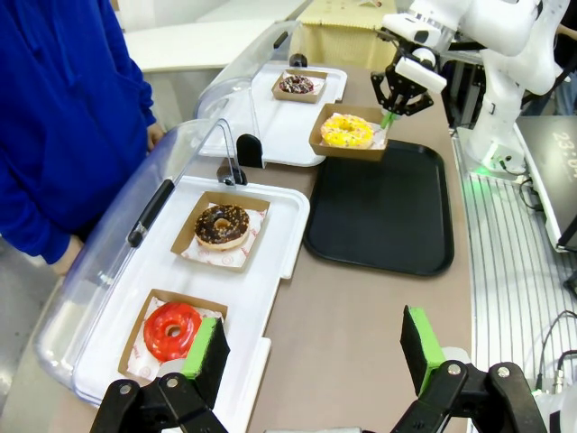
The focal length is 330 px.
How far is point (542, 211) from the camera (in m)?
0.730
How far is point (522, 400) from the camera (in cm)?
6.8
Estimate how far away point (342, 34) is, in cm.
159.9
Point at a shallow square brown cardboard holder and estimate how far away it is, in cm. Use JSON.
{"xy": [371, 115], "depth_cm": 62.4}
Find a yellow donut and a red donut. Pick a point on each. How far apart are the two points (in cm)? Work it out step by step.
Yellow donut: pixel (343, 130), depth ~ 56.7 cm
Red donut: pixel (171, 328), depth ~ 42.5 cm
Offset in the image plane ~ 41.1 cm
Depth offset = 56.7 - 42.5 = 14.2 cm
Straight-line distance = sqrt(offset in the image plane**2 + depth offset**2) = sqrt(41.1**2 + 14.2**2) = 43.5 cm
